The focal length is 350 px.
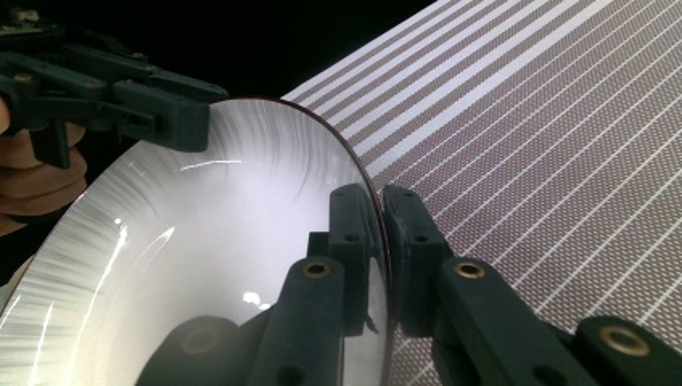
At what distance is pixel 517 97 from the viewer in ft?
0.758

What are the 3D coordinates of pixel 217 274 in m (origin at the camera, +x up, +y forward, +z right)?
(-0.041, 0.172, -0.060)

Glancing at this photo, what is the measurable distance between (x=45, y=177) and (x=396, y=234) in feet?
0.675

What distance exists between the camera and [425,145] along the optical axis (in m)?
0.226

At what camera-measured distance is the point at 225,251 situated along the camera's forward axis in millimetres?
174

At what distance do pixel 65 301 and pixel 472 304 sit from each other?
19.5 centimetres

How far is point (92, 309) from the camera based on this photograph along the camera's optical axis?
0.567 feet

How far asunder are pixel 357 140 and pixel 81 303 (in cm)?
18.6

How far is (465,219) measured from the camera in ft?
0.593

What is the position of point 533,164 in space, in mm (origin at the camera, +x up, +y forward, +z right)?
(15, 191, 106)

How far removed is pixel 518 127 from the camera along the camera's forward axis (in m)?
0.212

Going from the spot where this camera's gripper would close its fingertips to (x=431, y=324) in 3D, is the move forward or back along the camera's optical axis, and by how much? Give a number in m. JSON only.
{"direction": "back", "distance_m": 0.037}

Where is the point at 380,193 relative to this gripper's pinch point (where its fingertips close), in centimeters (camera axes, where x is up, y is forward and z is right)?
(0.5, 9.8, 1.5)

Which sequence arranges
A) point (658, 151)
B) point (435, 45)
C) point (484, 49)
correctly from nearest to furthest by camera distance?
point (658, 151)
point (484, 49)
point (435, 45)

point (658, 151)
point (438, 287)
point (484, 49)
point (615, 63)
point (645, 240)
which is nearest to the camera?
point (438, 287)

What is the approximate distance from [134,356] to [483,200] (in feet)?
0.625

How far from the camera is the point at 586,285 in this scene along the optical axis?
143 mm

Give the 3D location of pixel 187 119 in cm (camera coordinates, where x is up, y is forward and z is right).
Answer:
(3.1, 15.1, -6.6)

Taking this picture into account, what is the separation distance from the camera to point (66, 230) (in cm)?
17.1

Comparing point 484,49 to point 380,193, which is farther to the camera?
point 484,49

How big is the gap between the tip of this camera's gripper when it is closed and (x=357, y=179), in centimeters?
1.4

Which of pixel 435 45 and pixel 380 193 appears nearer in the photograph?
pixel 380 193

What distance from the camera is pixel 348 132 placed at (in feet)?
0.853

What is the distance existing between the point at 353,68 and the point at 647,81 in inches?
8.41

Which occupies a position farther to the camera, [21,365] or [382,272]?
[21,365]

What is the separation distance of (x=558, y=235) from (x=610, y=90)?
115 mm

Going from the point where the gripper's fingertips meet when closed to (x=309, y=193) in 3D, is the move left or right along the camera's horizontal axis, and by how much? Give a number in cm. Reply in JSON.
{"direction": "left", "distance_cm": 2.2}
